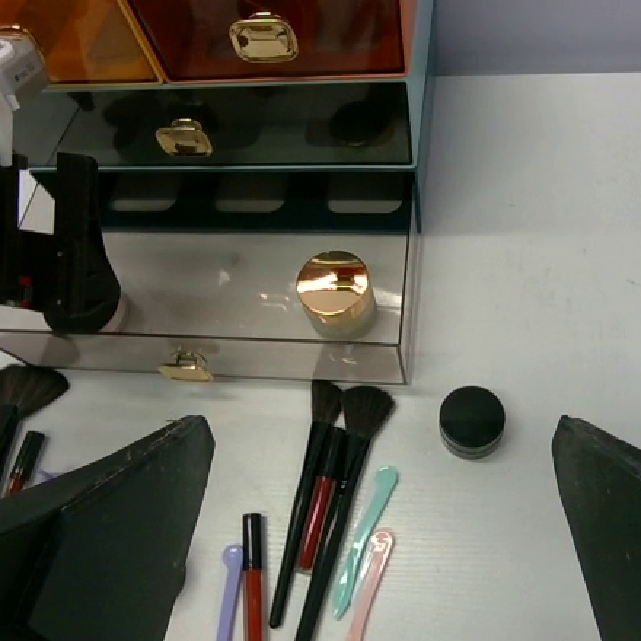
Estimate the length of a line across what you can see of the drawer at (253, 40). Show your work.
Actual span: about 16.1 cm
Edges: (150, 40), (411, 40)
Apparent span = 411 - 150 = 261 px
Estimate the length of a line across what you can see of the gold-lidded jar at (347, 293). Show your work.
Actual span: about 5.3 cm
Edges: (303, 304), (372, 287)
Apparent span = sqrt((372 - 303)^2 + (304 - 287)^2) = 71 px
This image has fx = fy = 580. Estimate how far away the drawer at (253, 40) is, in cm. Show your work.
Depth = focal length * actual span / apparent span = 580 * 16.1 / 261 = 35.8 cm
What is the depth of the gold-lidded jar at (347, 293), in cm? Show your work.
Depth = focal length * actual span / apparent span = 580 * 5.3 / 71 = 43.3 cm
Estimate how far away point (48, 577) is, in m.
0.079
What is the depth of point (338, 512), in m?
0.403
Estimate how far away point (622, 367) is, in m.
0.430
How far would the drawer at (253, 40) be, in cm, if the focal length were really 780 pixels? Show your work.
Depth = focal length * actual span / apparent span = 780 * 16.1 / 261 = 48.1 cm
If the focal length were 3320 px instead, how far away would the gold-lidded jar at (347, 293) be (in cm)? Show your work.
Depth = focal length * actual span / apparent span = 3320 * 5.3 / 71 = 247.8 cm
